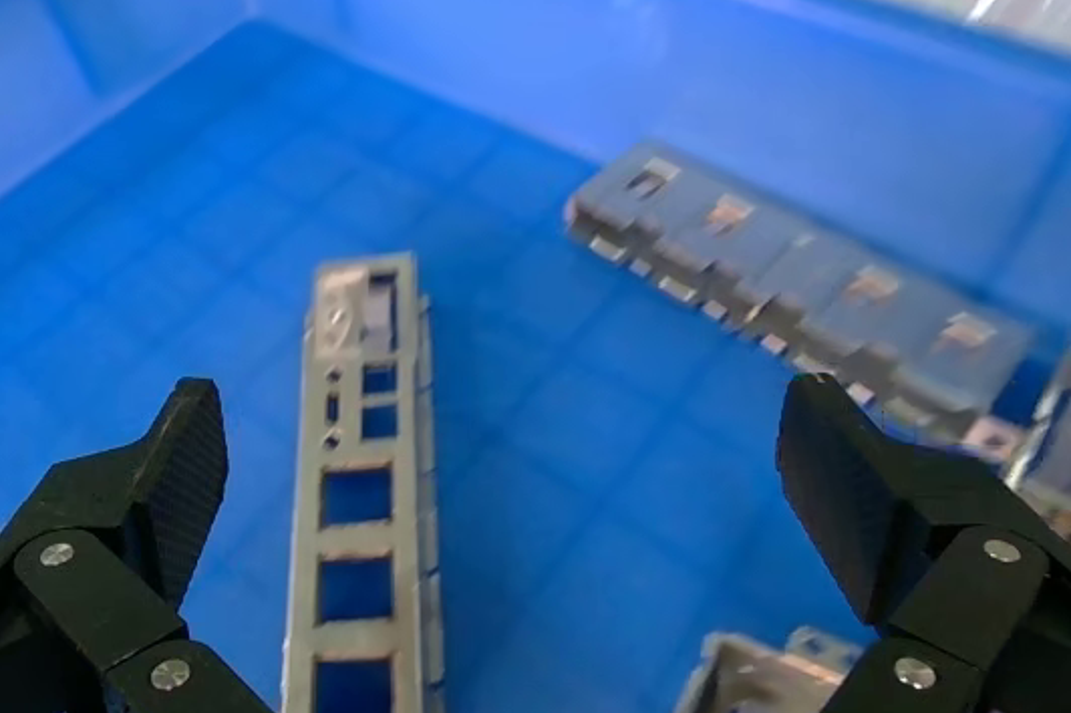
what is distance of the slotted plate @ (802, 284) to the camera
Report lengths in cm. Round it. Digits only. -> 23
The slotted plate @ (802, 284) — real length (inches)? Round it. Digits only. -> 5
